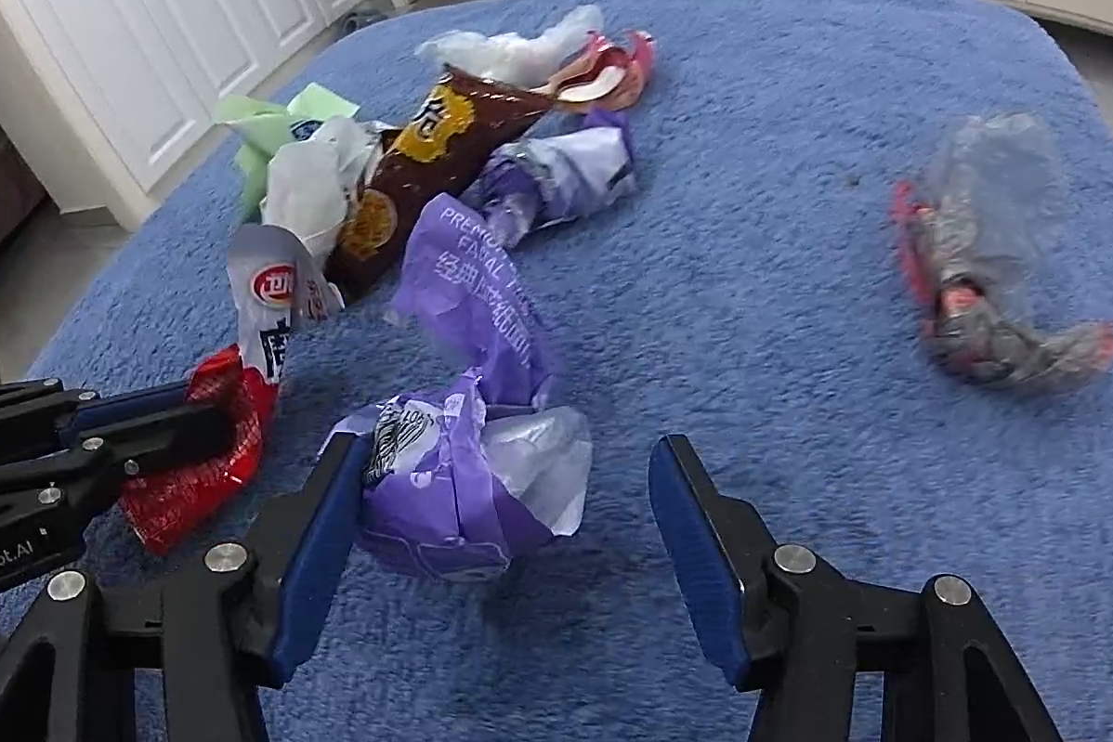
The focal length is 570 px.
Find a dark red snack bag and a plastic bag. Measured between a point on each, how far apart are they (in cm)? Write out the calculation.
Dark red snack bag: at (472, 115), depth ≈ 20.1 cm
Plastic bag: at (518, 60), depth ≈ 27.4 cm
Difference across the image ≈ 5.7 cm
Depth difference = 27.4 − 20.1 = 7.3 cm
Total distance = √(difference across the image² + depth difference²) = √(5.7² + 7.3²) = 9.3 cm
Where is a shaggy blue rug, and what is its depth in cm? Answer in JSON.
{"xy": [539, 719], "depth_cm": 10.3}
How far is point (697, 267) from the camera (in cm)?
17.9
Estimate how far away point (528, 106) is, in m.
0.209
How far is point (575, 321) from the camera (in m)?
0.180
